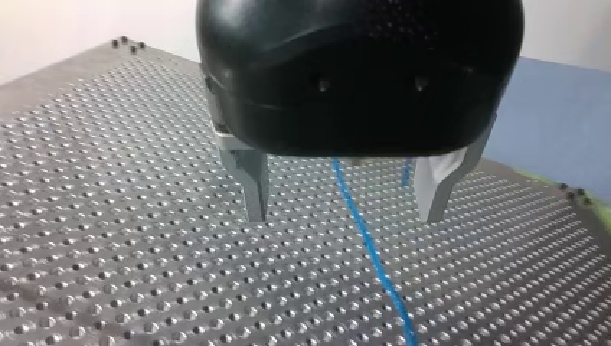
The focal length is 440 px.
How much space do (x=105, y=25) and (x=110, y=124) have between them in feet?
2.365

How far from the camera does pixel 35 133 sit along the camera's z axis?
45.0 cm

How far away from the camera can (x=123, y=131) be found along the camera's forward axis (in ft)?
1.639

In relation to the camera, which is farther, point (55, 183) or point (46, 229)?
point (55, 183)

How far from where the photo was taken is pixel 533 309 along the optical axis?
44.0 cm

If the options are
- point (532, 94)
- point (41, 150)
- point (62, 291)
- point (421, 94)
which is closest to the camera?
point (421, 94)

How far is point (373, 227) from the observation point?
1.588 feet

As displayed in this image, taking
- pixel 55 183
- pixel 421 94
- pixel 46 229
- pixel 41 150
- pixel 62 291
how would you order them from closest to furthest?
pixel 421 94 → pixel 62 291 → pixel 46 229 → pixel 55 183 → pixel 41 150

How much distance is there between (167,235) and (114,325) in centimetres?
10.0

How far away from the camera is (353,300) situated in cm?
38.0

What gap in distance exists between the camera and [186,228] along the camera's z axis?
396 millimetres

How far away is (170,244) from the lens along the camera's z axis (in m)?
0.376

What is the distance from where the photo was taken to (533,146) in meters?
1.017

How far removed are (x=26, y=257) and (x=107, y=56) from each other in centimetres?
42.3

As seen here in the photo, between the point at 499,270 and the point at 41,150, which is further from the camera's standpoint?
the point at 499,270

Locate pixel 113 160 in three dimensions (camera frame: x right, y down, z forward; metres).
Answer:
(-0.200, -0.022, 0.449)

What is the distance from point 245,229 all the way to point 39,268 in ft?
0.555

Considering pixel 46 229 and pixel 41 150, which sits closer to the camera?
pixel 46 229

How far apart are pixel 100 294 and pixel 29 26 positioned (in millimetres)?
1186

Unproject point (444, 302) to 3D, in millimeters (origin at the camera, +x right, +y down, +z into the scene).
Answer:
(127, 112, 411)

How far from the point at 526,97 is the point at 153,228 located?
3.220 ft

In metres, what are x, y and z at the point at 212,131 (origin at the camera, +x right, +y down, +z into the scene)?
(-0.123, -0.065, 0.559)

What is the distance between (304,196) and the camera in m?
0.495
